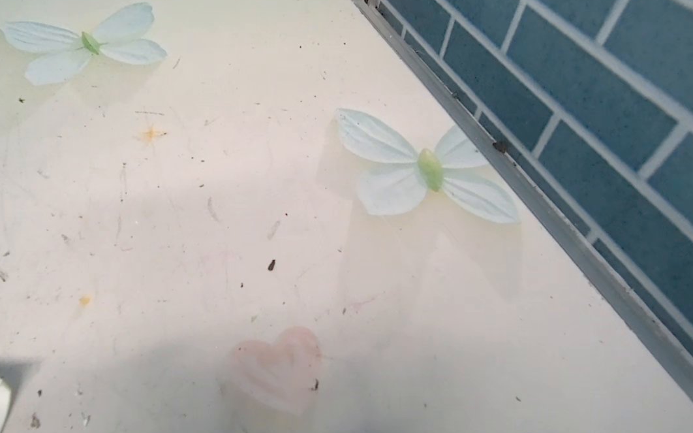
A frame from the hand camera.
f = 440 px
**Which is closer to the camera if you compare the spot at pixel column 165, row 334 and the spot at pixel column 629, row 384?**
spot at pixel column 165, row 334

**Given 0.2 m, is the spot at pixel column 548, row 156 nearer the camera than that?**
No.

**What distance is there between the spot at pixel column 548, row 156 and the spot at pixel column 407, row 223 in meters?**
0.146

